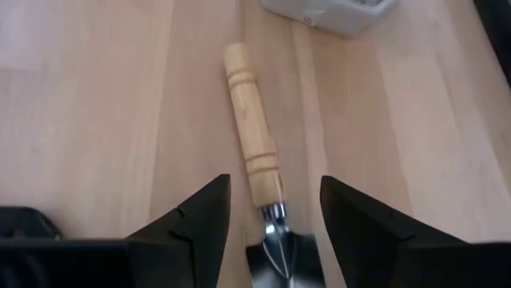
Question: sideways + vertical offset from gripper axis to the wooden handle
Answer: left: 0.8 centimeters, up: 0.7 centimeters

